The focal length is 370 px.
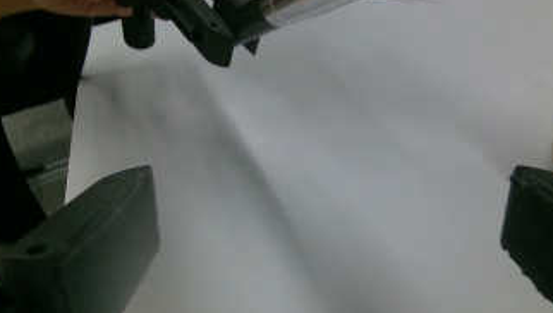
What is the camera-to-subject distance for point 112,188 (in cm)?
8.0

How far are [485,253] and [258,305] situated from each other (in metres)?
0.119

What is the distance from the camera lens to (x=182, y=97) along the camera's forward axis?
336 mm

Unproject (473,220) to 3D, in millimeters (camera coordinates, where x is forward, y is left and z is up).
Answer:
(200, -109, -36)

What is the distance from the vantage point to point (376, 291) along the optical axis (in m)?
0.184

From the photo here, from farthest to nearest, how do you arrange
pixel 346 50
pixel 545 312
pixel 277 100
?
pixel 346 50, pixel 277 100, pixel 545 312

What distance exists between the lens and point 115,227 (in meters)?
0.074

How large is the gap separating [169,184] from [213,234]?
0.058 meters

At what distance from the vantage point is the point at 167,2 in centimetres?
19.9

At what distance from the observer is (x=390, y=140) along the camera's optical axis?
0.833 feet

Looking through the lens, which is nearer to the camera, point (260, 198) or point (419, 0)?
point (260, 198)

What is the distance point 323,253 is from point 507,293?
91mm

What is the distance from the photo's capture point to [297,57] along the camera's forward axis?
13.75 inches

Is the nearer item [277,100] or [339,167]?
[339,167]

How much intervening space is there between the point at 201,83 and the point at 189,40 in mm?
144

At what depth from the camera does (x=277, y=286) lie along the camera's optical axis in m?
0.196

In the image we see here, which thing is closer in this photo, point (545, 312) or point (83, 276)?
point (83, 276)

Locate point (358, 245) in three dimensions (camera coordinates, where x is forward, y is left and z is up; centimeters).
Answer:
(20.4, -4.5, -4.9)

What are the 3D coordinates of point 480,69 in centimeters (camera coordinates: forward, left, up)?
(29.0, -16.3, 7.0)

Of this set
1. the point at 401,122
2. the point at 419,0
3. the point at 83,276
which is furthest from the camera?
the point at 419,0

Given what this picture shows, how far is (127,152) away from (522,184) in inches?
10.79

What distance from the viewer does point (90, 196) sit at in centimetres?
7.7

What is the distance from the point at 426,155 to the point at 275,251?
4.56 inches
